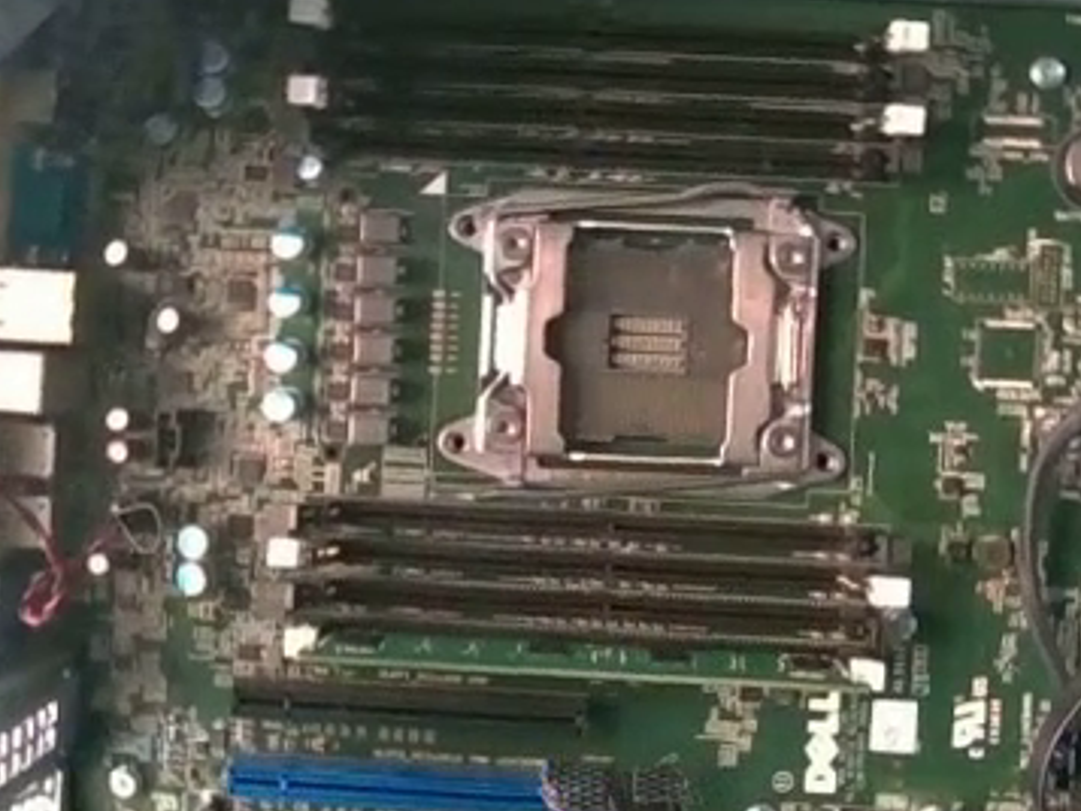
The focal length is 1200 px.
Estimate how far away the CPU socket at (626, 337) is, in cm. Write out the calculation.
Actual size ≈ 8.4 cm
Edges: (482, 337), (813, 337)
Apparent size = 813 − 482 = 331 px
Depth = focal length × actual size / apparent size = 1200 × 8.4 / 331 = 30.5 cm
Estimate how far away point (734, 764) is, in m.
0.307
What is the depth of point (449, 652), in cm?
30.5
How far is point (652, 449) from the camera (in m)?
0.305
